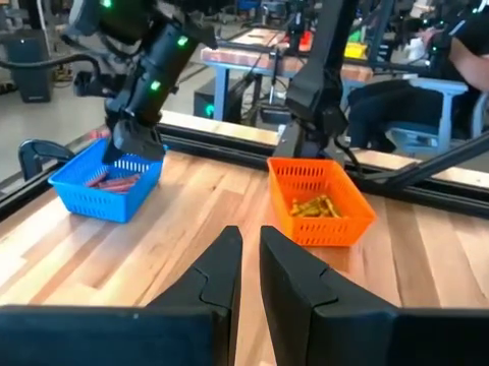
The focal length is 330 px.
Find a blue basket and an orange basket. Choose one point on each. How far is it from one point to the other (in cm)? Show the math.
Blue basket: pixel (94, 202), depth ≈ 42.6 cm
Orange basket: pixel (305, 178), depth ≈ 52.1 cm
Difference in the image plane ≈ 29.9 cm
Depth difference = 52.1 - 42.6 = 9.5 cm
Distance = √(difference in the image plane² + depth difference²) = √(29.9² + 9.5²) = 31.4 cm
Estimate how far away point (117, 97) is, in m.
0.383
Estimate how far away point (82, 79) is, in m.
0.355
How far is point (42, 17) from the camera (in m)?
3.598
